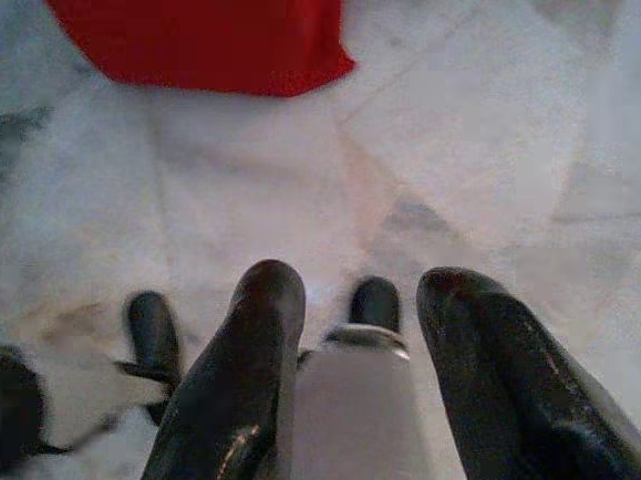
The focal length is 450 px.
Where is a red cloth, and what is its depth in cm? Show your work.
Pixel: (252, 47)
Opposite edges: (81, 48), (341, 48)
Span in pixels = 341 − 81 = 260 px
Physical span ≈ 33.4 cm
Depth = focal length × physical span / span in pixels = 450 × 33.4 / 260 = 57.8 cm
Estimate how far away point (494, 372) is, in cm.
6.6
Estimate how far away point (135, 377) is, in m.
0.462
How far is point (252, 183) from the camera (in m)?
0.640
